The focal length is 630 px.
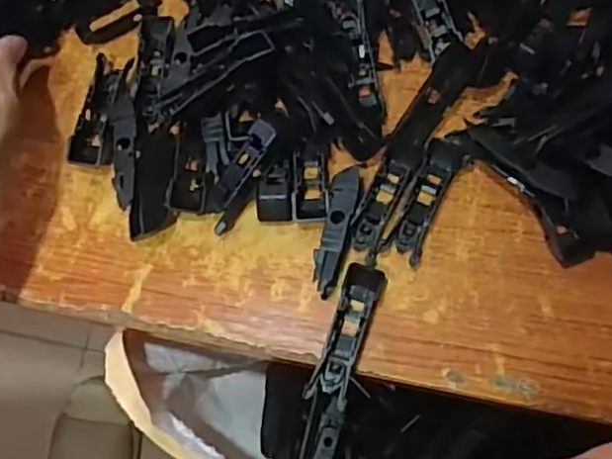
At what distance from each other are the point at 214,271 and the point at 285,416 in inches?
4.73

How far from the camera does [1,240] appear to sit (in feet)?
1.127

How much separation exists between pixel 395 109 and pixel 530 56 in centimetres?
7.7

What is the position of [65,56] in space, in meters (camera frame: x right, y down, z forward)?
(-0.139, -0.100, 0.371)

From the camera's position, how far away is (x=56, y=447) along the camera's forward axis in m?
0.809

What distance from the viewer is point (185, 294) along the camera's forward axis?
325mm

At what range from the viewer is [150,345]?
0.384m

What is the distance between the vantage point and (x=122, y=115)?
34.0cm

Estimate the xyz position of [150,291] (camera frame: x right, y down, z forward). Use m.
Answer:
(-0.080, 0.032, 0.328)

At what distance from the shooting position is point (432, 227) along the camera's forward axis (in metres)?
0.326

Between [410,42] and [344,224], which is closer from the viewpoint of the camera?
[344,224]

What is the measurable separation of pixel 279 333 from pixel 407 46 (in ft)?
0.579

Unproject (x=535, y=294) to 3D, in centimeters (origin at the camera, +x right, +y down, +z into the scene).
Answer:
(11.5, 3.3, 31.1)

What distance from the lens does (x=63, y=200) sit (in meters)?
0.346

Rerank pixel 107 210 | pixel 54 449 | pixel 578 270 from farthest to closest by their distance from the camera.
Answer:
pixel 54 449 → pixel 107 210 → pixel 578 270

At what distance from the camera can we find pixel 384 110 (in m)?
0.342

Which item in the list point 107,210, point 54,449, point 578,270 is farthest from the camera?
point 54,449

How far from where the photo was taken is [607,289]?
1.012 feet

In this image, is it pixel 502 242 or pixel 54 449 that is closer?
pixel 502 242

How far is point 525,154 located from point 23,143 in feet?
0.881

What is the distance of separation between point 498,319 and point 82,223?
223mm

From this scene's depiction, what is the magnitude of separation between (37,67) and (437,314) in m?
0.266
